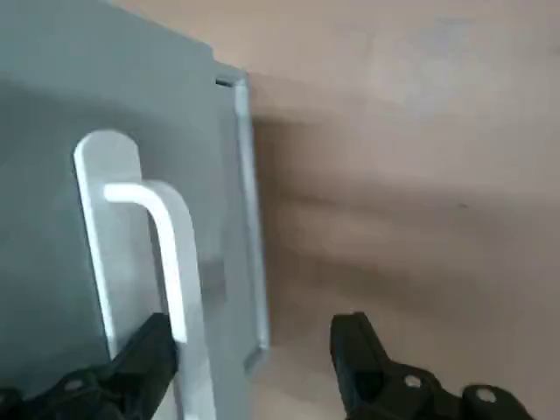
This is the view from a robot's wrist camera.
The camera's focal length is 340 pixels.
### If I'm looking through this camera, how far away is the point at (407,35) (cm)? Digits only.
30.3

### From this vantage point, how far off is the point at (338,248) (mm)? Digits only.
373

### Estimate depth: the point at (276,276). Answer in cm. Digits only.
41.0

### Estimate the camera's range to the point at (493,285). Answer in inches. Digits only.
12.7

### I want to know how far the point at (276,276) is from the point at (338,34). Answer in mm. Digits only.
269

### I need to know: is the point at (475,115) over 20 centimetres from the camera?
yes

